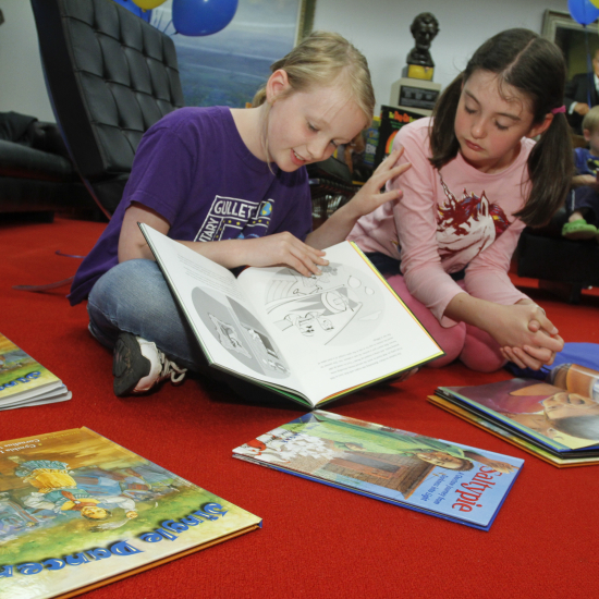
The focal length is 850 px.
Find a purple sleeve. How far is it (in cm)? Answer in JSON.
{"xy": [161, 173], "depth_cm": 115.6}
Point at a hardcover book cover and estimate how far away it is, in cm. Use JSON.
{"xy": [390, 466], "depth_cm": 93.6}
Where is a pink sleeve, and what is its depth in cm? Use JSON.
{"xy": [422, 227], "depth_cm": 137.2}
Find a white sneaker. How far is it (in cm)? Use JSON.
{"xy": [141, 366], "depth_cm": 105.1}
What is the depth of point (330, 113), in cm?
115.6
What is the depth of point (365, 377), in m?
1.067
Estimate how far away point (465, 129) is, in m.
1.266
